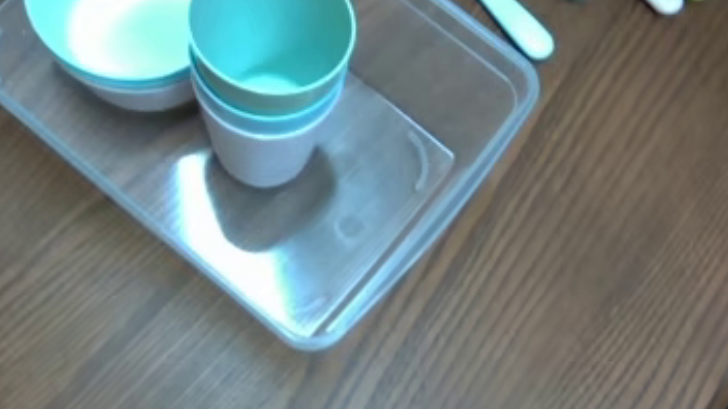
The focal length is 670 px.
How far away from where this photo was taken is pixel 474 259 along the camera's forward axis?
16.41 inches

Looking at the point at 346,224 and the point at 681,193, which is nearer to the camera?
the point at 346,224

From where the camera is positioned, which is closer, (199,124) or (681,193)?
(199,124)

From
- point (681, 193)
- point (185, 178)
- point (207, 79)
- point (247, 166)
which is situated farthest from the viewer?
point (681, 193)

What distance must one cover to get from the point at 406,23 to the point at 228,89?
0.408 ft

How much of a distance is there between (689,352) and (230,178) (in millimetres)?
297

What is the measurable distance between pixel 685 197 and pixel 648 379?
0.121 meters

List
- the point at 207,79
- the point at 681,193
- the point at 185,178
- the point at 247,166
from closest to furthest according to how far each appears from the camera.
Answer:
1. the point at 207,79
2. the point at 247,166
3. the point at 185,178
4. the point at 681,193

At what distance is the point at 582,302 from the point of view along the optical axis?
41.8 cm

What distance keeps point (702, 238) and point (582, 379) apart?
123mm

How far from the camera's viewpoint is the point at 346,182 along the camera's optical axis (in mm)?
421

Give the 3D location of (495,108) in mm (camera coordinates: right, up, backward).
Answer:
(69, 50, -374)

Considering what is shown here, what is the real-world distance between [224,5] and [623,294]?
0.943 ft

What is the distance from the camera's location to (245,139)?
32.9 centimetres

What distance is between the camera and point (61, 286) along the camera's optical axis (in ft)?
1.225

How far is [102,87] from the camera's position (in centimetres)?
35.8

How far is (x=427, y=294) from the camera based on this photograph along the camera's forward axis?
405 millimetres

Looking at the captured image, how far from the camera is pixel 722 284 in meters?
0.435

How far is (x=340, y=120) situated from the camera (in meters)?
0.433

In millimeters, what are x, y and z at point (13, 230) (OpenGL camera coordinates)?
(-208, -15, -380)

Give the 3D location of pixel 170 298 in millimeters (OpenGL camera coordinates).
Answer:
(-113, -55, -381)

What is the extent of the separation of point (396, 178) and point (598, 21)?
0.606 feet

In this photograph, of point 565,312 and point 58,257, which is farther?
point 565,312
